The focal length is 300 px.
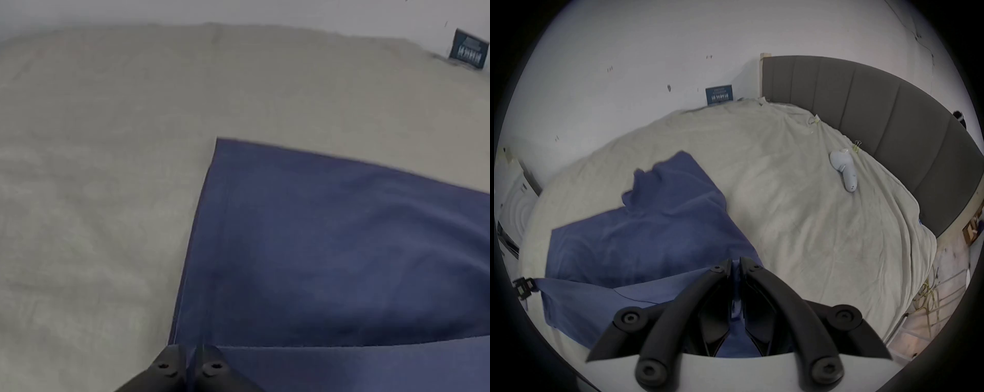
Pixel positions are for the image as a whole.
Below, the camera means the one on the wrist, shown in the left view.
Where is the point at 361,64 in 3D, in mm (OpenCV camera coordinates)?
(244, -265, 546)

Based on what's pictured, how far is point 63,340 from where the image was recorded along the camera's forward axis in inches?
5.88

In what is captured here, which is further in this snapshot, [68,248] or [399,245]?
[399,245]

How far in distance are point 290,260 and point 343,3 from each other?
35.39 inches

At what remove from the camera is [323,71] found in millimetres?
483

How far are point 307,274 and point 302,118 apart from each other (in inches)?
8.38

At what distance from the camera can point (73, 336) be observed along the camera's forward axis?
5.99 inches

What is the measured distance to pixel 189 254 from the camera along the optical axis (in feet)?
0.668

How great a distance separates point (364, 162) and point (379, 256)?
0.113 m

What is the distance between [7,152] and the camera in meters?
0.275

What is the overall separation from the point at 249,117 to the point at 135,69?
0.807ft

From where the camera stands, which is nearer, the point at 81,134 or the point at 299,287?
the point at 299,287

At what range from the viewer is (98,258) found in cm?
19.5

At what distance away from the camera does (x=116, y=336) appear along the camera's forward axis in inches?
6.21

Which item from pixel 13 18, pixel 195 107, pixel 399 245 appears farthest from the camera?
pixel 13 18

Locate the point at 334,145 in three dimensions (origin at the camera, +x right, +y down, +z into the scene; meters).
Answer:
(0.099, -0.056, 0.318)

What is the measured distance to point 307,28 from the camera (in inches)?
32.82
